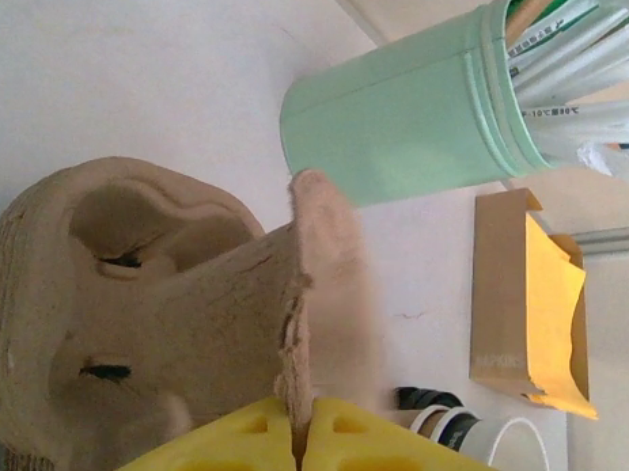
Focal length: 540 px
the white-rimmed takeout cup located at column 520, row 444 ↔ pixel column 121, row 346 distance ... 0.231 meters
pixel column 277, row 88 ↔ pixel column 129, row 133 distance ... 0.130 meters
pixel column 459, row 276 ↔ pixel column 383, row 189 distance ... 0.241 meters
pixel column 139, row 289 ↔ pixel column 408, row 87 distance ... 0.185 meters
